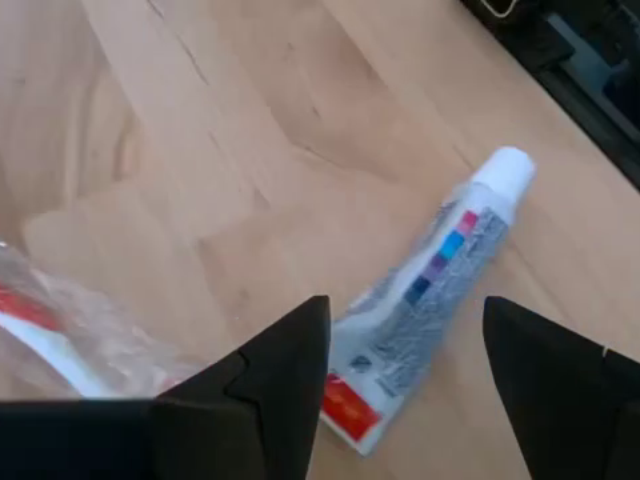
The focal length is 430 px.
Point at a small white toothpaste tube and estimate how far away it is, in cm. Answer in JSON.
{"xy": [388, 331], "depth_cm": 11.7}
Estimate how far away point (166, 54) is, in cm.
17.5
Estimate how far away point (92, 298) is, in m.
0.133
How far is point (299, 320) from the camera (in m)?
0.091
